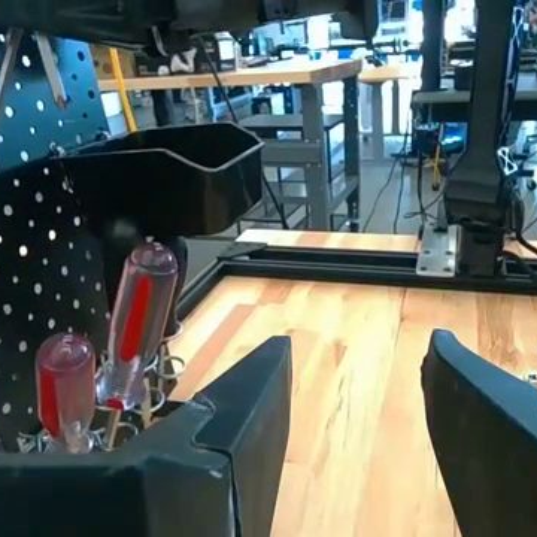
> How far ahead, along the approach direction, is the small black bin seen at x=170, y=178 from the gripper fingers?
The small black bin seen at x=170, y=178: 17.9 cm.
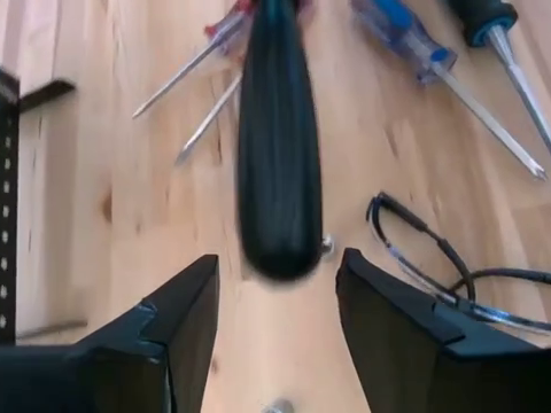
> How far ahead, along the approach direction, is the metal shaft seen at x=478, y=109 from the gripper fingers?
The metal shaft seen at x=478, y=109: 16.1 cm.
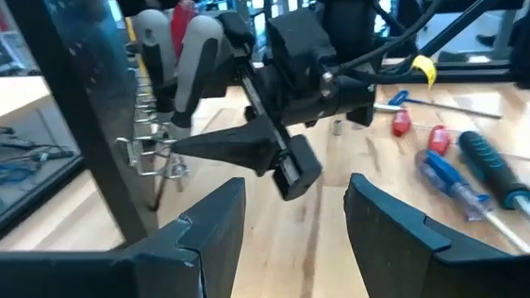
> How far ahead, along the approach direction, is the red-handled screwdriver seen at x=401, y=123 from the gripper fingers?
The red-handled screwdriver seen at x=401, y=123: 35.6 cm.
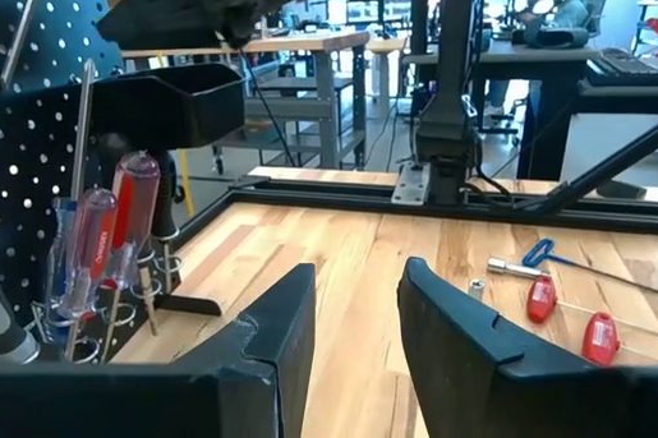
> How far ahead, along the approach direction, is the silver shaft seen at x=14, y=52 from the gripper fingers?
The silver shaft seen at x=14, y=52: 20.1 cm.
